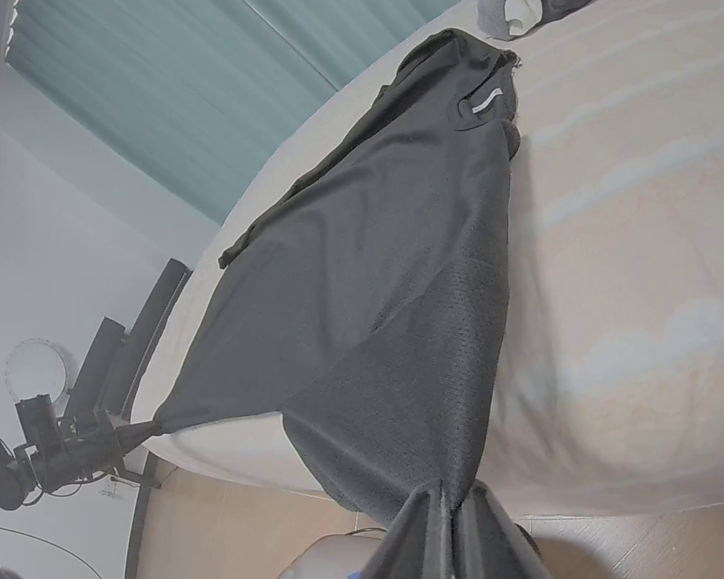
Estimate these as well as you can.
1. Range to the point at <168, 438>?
About 47.3 cm.
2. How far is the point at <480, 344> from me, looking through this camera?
About 10.9 cm.
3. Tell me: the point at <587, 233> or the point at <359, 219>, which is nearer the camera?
The point at <587, 233>.
